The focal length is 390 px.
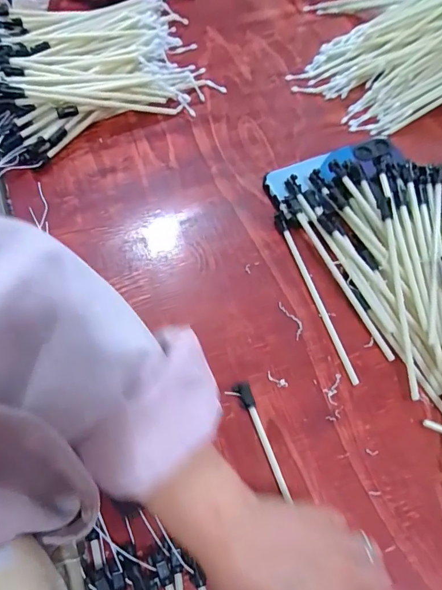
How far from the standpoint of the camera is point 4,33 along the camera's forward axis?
1.740 ft

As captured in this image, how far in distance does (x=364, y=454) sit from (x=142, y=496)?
0.695ft

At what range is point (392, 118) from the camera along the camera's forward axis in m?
0.55

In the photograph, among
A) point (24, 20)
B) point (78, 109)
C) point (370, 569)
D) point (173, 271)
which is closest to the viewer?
point (370, 569)

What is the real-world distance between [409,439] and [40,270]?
0.32 meters

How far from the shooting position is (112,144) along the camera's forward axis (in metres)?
0.51

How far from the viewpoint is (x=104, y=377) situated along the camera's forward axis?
195 mm

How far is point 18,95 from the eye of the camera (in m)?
0.47

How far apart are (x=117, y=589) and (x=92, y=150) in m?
0.47

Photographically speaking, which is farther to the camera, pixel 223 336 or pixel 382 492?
pixel 223 336

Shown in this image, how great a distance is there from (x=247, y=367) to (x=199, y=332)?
2.25 inches

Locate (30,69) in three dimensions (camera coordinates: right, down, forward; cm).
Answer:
(-22.9, -25.7, 50.0)

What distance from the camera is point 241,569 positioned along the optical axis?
8.29 inches

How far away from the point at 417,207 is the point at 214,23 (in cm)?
42.2

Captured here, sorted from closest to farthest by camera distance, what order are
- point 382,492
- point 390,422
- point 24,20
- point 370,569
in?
point 370,569
point 382,492
point 390,422
point 24,20

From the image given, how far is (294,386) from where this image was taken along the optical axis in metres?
0.36

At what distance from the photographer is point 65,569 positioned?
9.33 inches

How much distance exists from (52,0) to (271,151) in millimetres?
428

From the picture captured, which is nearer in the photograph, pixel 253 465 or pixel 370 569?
pixel 370 569

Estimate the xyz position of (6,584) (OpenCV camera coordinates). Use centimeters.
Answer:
(-9.4, 12.6, 14.5)

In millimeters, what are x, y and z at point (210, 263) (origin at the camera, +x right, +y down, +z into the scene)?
(-14, -27, 429)

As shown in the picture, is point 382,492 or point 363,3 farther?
point 363,3

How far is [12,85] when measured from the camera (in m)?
0.47
